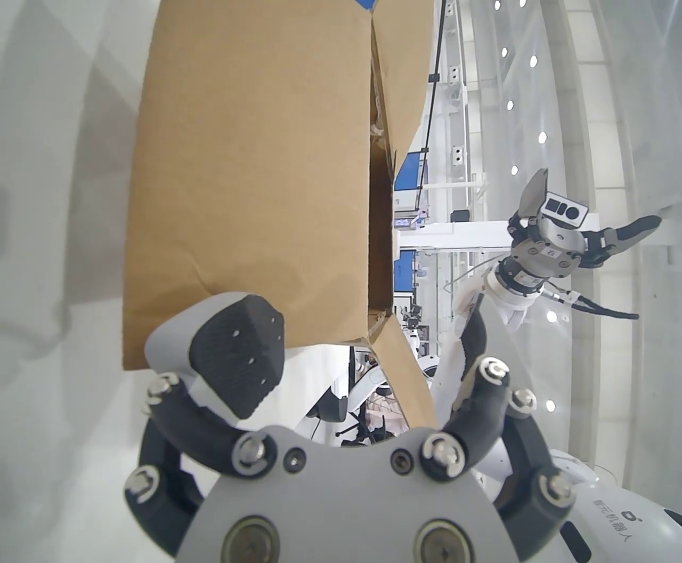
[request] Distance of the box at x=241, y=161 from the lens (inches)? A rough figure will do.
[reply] roughly 5 in
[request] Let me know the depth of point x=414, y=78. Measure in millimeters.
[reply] roughly 295 mm
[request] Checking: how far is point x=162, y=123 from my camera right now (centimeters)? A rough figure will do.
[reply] roughly 10 cm
